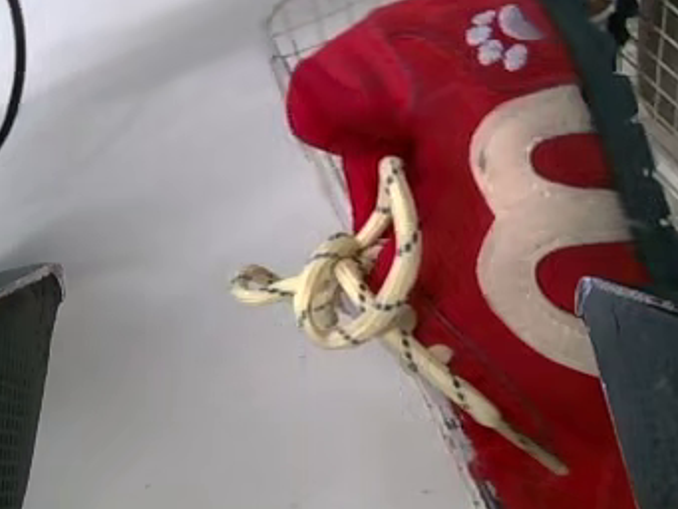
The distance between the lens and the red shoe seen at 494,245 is 16.5 centimetres.
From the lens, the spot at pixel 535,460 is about 16.7 centimetres away.
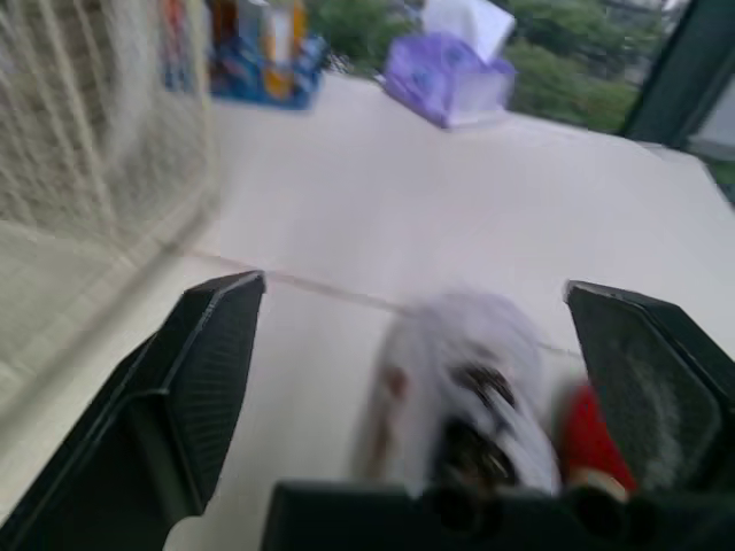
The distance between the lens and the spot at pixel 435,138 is 45.5 centimetres.
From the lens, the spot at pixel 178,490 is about 6.6 centimetres away.
